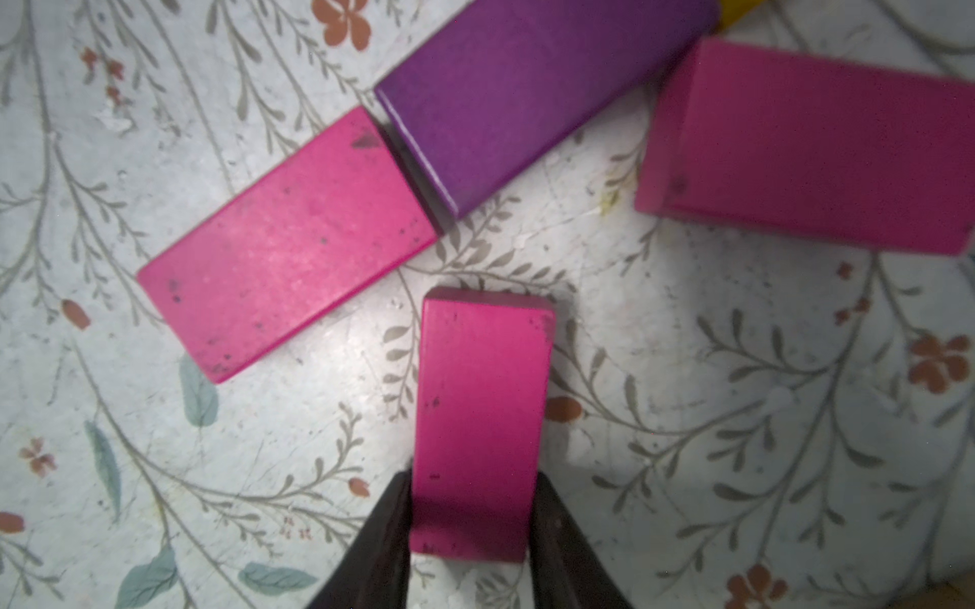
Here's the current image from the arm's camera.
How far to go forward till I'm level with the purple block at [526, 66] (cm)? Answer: It's 1.2 centimeters.
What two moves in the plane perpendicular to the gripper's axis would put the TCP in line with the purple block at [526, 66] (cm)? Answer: Aligning the claw with the purple block at [526, 66] in the gripper's own frame takes 0.9 centimeters right and 9.5 centimeters up.
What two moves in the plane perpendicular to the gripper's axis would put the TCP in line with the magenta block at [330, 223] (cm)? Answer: It's 2.9 centimeters left and 7.0 centimeters up in the gripper's frame.
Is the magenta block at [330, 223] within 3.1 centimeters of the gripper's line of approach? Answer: no
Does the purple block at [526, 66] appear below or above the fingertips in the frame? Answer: The purple block at [526, 66] appears above the fingertips in the frame.
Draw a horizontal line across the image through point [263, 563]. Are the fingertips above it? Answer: Yes.
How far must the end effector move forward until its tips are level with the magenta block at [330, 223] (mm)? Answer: The magenta block at [330, 223]: 6 millimeters.
